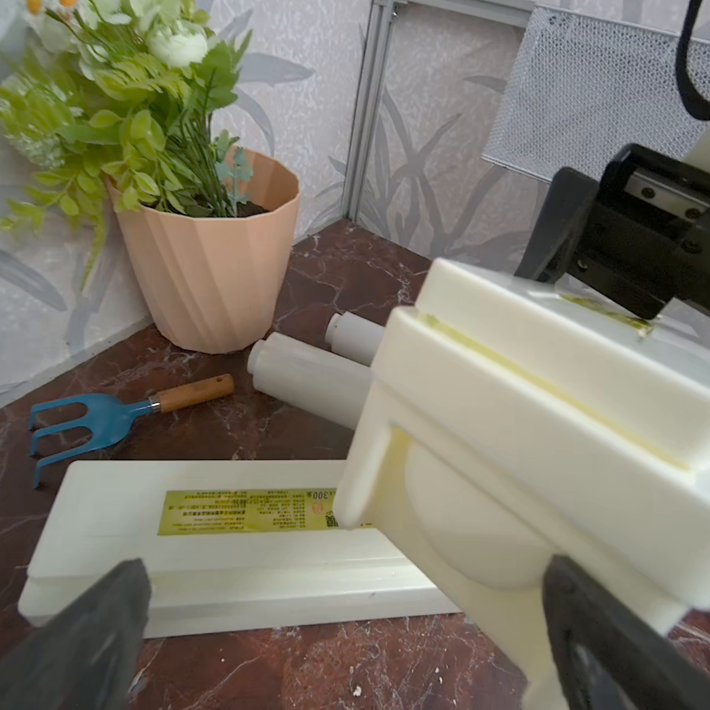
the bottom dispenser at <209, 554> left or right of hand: left
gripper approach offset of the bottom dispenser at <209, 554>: 11.2 cm
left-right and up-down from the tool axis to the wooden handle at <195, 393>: left by 16.1 cm / down by 14.5 cm
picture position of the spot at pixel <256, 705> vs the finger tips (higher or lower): lower
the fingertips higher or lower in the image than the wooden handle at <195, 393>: lower
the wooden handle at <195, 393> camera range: 43.3 cm
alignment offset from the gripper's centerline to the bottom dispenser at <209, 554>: left by 8.7 cm / down by 13.7 cm
